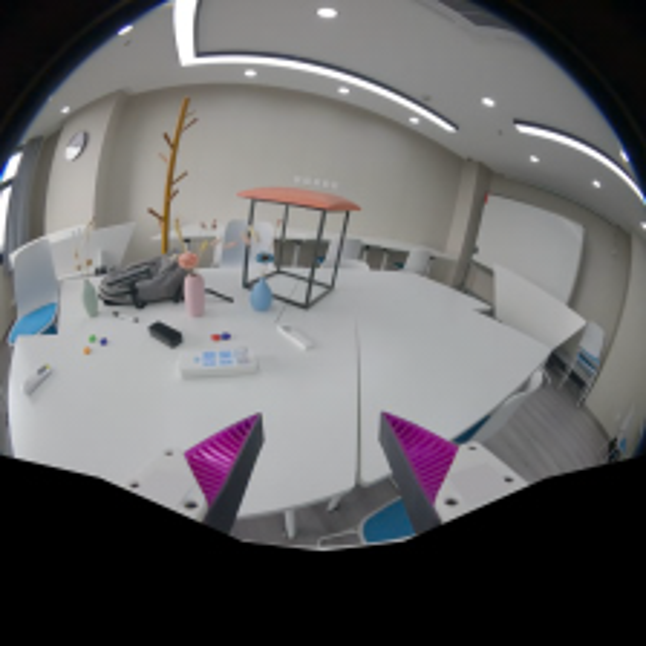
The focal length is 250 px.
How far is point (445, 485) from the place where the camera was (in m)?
0.072

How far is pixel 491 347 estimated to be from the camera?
1.051m

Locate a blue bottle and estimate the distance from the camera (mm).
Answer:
[260, 295], 943 mm

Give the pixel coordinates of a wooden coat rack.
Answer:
[168,183]

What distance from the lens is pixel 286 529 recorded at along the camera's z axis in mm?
916

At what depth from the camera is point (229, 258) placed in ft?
6.211

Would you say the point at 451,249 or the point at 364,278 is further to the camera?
the point at 451,249

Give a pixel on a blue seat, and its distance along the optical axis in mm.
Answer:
(387, 523), 593 mm

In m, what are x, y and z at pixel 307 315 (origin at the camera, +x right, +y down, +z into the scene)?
(-0.065, -0.025, 1.015)

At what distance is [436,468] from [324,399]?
21.31 inches

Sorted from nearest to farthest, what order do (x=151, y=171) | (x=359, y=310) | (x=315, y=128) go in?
(x=359, y=310) < (x=151, y=171) < (x=315, y=128)

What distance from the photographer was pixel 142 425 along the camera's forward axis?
405 millimetres

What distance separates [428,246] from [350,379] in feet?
13.790

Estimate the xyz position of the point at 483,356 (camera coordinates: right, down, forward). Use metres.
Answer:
(0.713, 0.152, 0.957)

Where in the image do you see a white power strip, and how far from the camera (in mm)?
(220,361), 620 mm

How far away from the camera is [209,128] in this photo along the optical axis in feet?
6.806

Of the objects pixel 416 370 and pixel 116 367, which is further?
pixel 416 370

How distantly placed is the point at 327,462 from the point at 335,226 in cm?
335.1

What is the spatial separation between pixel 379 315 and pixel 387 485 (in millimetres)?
1056

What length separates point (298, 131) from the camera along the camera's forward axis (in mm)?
2498

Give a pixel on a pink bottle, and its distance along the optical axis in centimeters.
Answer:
(197, 289), 80.9 centimeters

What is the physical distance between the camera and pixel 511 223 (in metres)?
3.044

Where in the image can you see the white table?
(347, 361)
